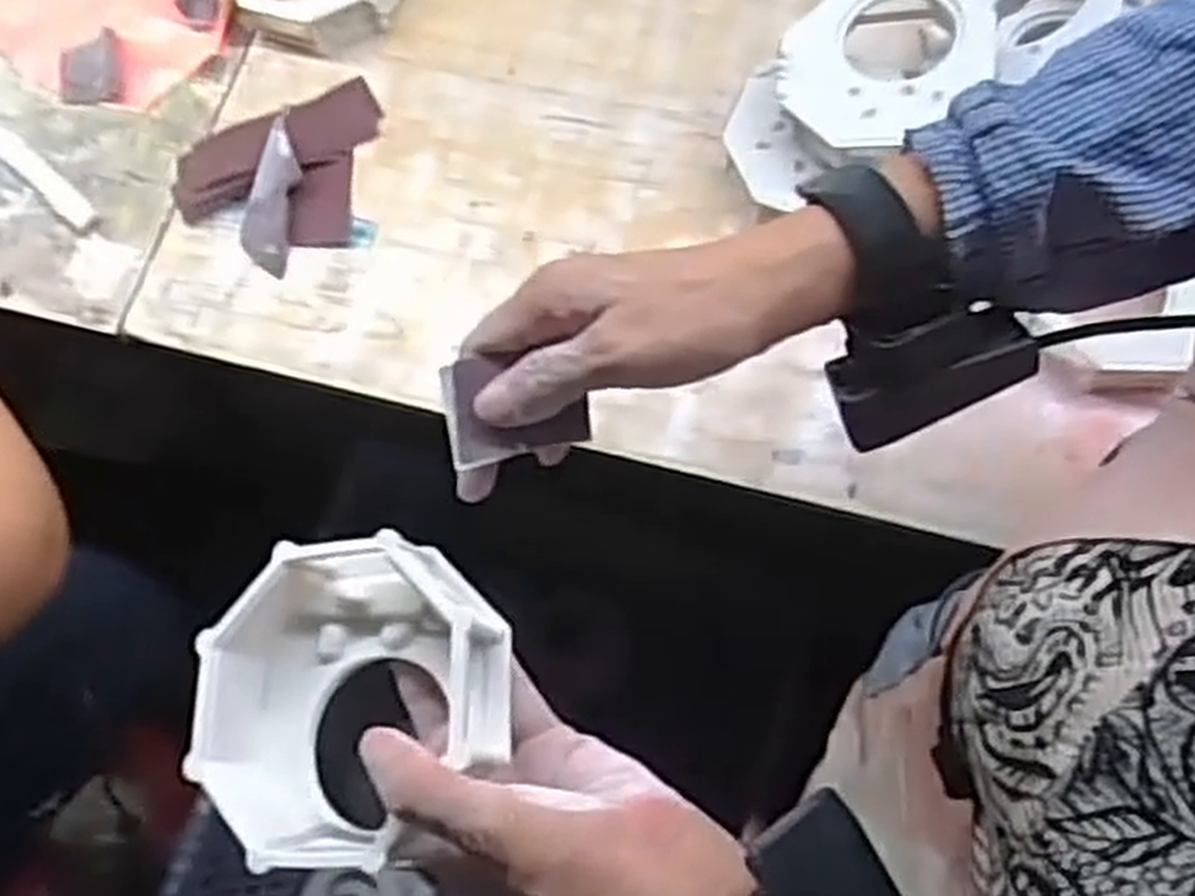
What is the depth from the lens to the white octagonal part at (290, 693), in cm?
41.9
